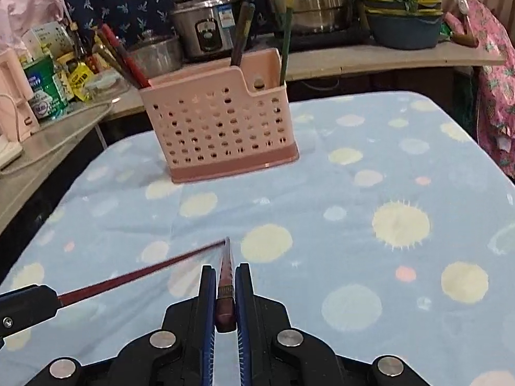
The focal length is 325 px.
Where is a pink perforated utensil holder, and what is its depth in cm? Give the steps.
Pixel: (224, 123)
Edges: (156, 133), (287, 103)
Size in the image = sqrt((287 - 156)^2 + (133 - 103)^2) = 134 px
Actual size: about 18.0 cm
Distance from the camera = focal length * actual size / size in the image = 325 * 18.0 / 134 = 43.7 cm
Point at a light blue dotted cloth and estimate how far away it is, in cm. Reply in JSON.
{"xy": [407, 222], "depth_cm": 28.7}
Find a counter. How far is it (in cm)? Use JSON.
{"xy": [380, 57], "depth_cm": 68.0}
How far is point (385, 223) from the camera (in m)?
0.30
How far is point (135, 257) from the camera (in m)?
0.35
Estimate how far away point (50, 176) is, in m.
0.58
